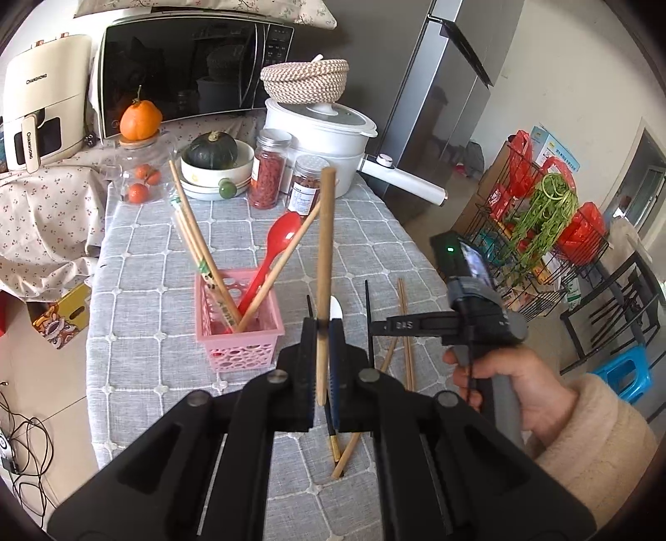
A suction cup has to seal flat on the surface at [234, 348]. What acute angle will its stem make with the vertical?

87 deg

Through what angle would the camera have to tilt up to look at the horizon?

45 deg

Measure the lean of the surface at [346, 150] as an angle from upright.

2 deg

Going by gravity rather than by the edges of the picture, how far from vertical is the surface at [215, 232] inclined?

90 deg

